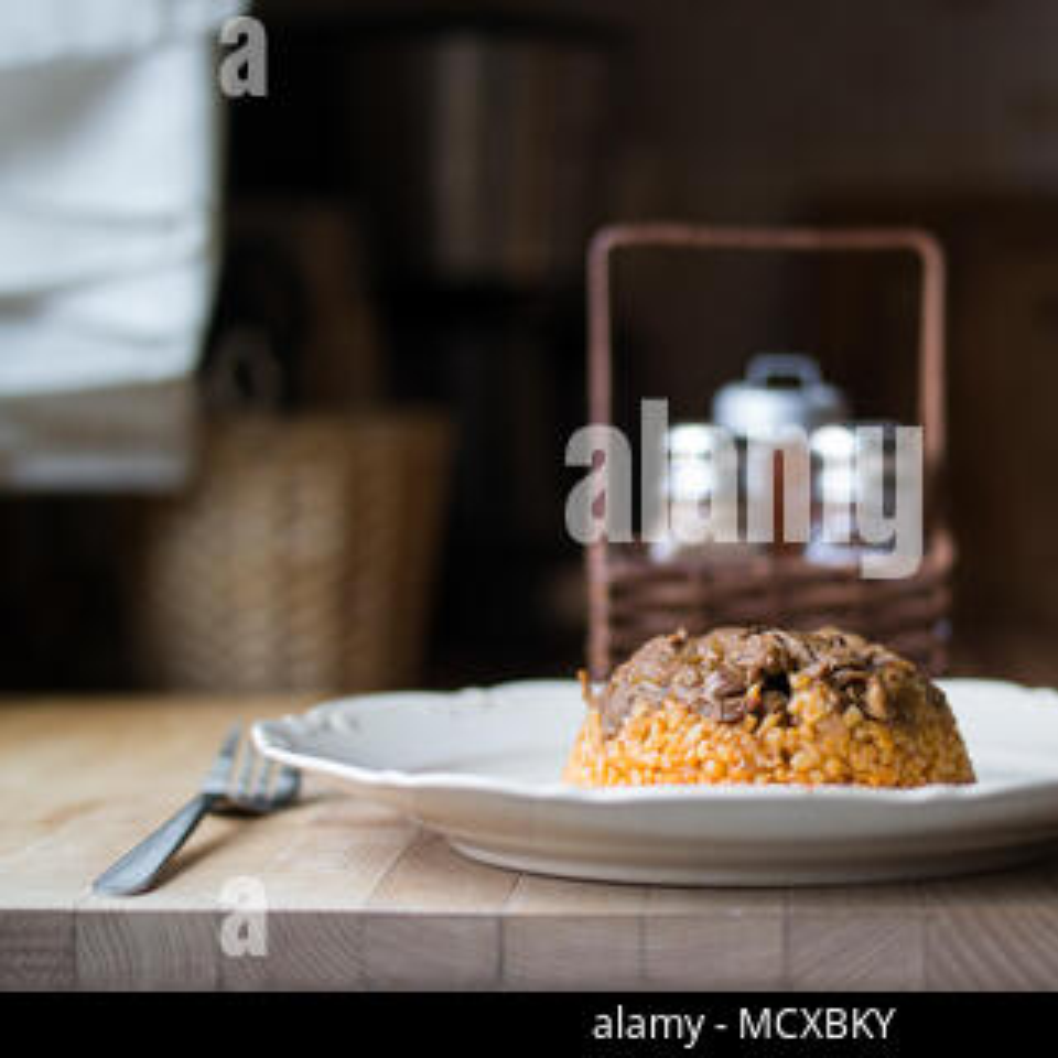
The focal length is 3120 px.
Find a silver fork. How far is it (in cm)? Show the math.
Location: (216, 795)
Edges: (97, 891), (272, 762)
Apparent size = √((272 - 97)² + (891 - 762)²) = 217 px
Actual size ≈ 6.3 cm
Distance from the camera = focal length · actual size / apparent size = 3120 · 6.3 / 217 = 90.6 cm
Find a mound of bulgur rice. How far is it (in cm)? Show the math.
Location: (768, 715)
Edges: (586, 715), (953, 715)
Apparent size = 953 - 586 = 367 px
Actual size ≈ 9.9 cm
Distance from the camera = focal length · actual size / apparent size = 3120 · 9.9 / 367 = 84.2 cm
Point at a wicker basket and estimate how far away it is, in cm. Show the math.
Location: (772, 573)
Edges: (768, 623), (781, 229)
Apparent size = √((781 - 768)² + (623 - 229)²) = 394 px
Actual size ≈ 14.1 cm
Distance from the camera = focal length · actual size / apparent size = 3120 · 14.1 / 394 = 111.7 cm
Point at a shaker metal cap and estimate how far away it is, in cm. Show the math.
Location: (778, 398)
Edges: (715, 405), (838, 391)
Apparent size = √((838 - 715)² + (405 - 391)²) = 124 px
Actual size ≈ 4.6 cm
Distance from the camera = focal length · actual size / apparent size = 3120 · 4.6 / 124 = 115.7 cm
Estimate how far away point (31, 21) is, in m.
1.404
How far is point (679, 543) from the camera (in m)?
1.131
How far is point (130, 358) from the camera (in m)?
1.453
